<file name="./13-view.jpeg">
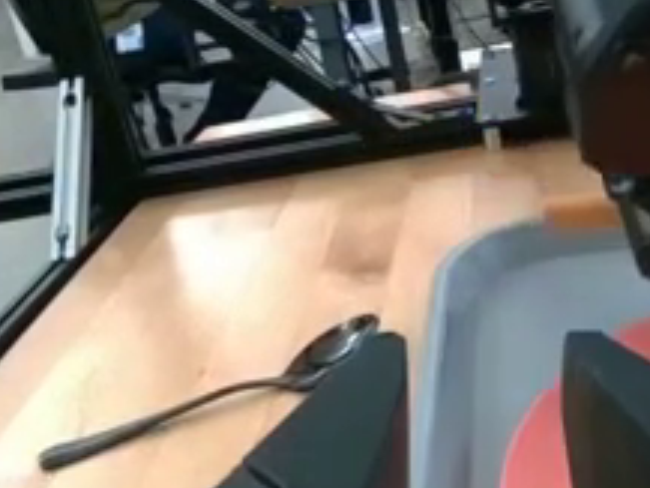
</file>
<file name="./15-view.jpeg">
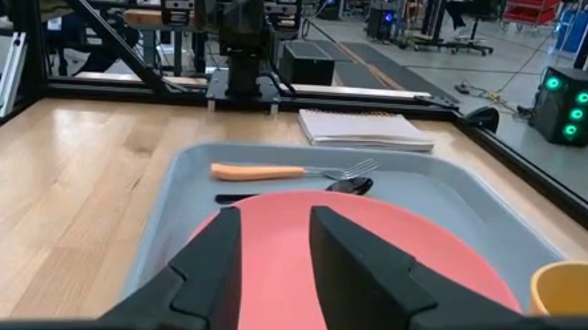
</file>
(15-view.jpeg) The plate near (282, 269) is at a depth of 35.8 centimetres.
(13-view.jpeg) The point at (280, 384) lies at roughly 49.5 centimetres from the camera.
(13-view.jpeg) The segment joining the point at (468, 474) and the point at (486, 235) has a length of 17.9 centimetres.
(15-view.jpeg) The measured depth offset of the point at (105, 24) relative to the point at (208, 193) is 23.2 centimetres.
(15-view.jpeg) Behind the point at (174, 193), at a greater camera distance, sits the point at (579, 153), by 291.3 centimetres.
